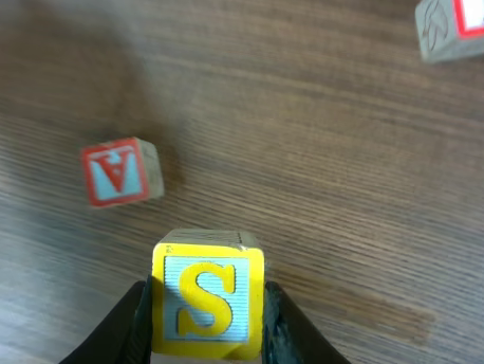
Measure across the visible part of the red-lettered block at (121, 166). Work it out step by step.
True span ≈ 3.0 cm
Edge pixels: (116, 141), (128, 202)
Span in the image = sqrt((128 - 116)^2 + (202 - 141)^2) = 62 px
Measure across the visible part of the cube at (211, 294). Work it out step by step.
True span ≈ 2.8 cm
Edge pixels: (153, 294), (262, 294)
Span in the image = 262 - 153 = 109 px
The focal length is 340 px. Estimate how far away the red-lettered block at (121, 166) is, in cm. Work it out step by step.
Depth = focal length * true span / span in the image = 340 * 3.0 / 62 = 16.5 cm
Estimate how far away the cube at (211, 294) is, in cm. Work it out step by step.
Depth = focal length * true span / span in the image = 340 * 2.8 / 109 = 8.7 cm
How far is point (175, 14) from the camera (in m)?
0.193
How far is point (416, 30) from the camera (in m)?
0.177
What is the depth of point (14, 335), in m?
0.200
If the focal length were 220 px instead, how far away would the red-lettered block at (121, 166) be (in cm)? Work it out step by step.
Depth = focal length * true span / span in the image = 220 * 3.0 / 62 = 10.6 cm
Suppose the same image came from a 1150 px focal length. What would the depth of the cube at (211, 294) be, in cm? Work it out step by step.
Depth = focal length * true span / span in the image = 1150 * 2.8 / 109 = 29.5 cm
